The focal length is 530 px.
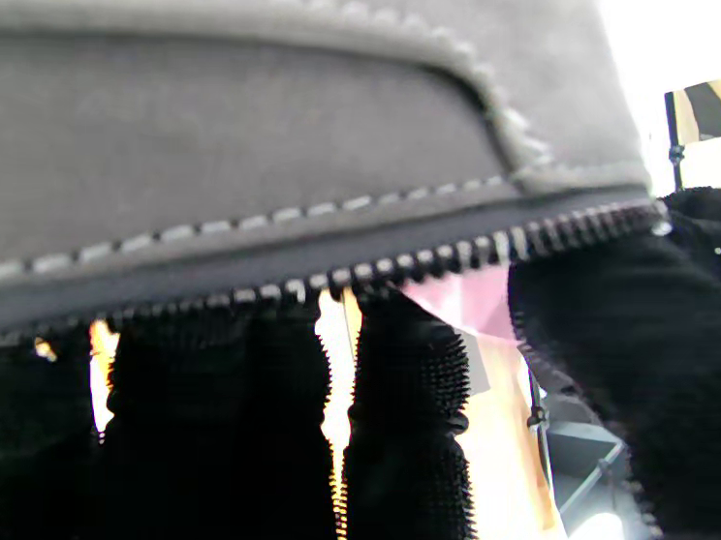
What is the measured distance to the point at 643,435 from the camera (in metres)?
0.065

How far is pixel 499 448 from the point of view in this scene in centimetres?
97.8

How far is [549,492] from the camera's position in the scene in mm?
1099

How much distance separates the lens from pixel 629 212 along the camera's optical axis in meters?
0.082

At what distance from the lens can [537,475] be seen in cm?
106.7

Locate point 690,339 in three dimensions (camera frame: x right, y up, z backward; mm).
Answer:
(36, -8, -66)

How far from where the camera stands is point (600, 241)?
0.079m

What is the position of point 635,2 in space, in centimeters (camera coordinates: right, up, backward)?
(18.4, 18.4, -41.2)

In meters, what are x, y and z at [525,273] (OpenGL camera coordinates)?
(0.022, -0.001, -0.079)

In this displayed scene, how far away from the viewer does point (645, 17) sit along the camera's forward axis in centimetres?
44.9

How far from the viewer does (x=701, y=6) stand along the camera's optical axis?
44.6cm

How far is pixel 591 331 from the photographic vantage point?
72 mm

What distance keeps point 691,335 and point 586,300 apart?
0.011m
